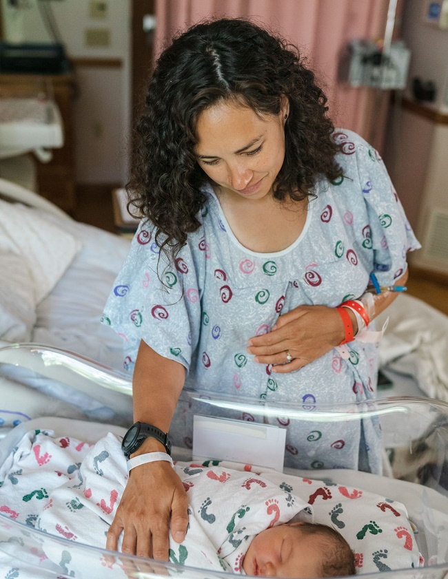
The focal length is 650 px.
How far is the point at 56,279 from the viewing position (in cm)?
210

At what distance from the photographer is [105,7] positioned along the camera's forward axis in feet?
14.0

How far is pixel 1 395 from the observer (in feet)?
4.35

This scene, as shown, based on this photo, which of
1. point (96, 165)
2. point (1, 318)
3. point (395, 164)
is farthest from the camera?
point (96, 165)

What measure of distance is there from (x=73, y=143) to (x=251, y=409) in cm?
343

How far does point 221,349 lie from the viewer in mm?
1231

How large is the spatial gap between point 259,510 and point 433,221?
279cm

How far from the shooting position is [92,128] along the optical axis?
4598 mm

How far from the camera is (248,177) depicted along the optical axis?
1.05 meters

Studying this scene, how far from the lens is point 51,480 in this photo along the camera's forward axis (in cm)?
113

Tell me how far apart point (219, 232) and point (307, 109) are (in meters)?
0.27

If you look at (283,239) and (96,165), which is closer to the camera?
(283,239)

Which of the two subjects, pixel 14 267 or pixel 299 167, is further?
pixel 14 267

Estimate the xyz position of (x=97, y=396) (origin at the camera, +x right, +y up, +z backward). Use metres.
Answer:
(-0.26, -0.22, -1.35)

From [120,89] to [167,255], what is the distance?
3.67m

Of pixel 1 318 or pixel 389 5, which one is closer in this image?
pixel 1 318

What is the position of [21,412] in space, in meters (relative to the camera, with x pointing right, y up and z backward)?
(-0.42, -0.26, -1.35)

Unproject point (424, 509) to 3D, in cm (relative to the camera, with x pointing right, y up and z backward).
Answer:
(35, -39, -114)

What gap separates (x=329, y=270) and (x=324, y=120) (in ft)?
0.92

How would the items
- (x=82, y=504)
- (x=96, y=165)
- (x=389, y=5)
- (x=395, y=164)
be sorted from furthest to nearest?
(x=96, y=165)
(x=395, y=164)
(x=389, y=5)
(x=82, y=504)

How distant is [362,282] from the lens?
129cm

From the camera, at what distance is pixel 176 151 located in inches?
41.9
